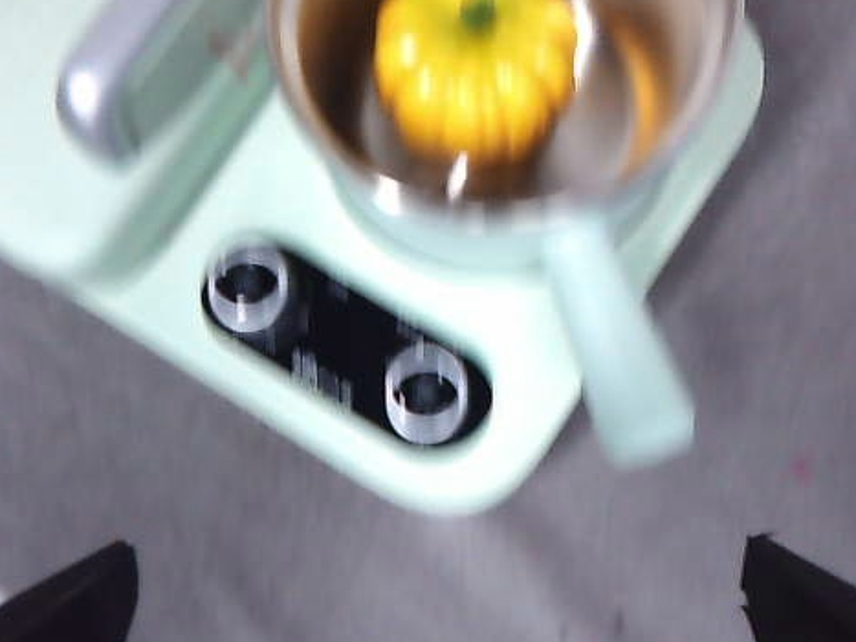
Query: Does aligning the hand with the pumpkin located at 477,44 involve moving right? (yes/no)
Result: yes
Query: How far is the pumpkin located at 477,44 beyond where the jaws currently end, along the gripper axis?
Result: 22.3 centimetres
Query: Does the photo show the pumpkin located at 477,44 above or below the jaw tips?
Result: above
